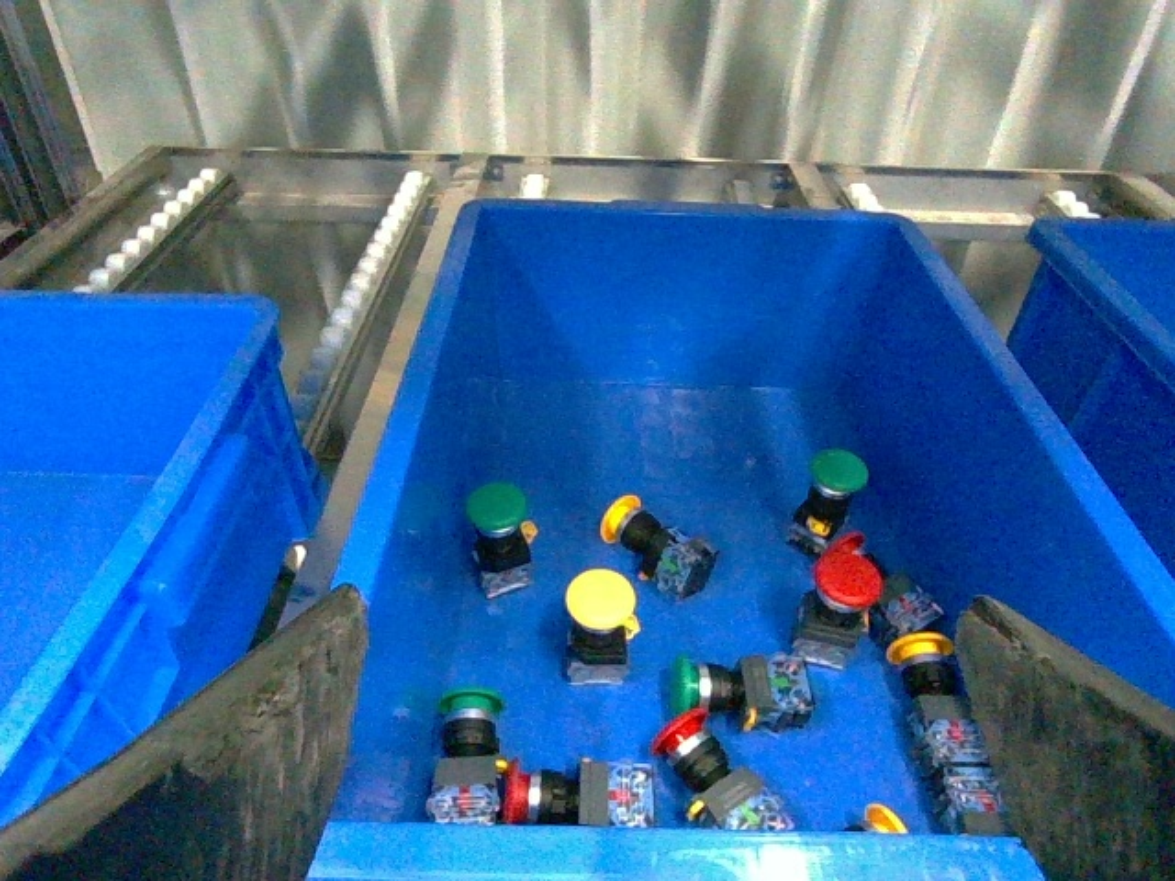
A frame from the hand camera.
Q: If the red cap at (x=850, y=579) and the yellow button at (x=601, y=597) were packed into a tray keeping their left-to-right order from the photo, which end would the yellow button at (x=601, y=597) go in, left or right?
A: left
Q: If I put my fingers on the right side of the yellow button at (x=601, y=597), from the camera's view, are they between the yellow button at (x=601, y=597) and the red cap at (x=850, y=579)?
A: yes
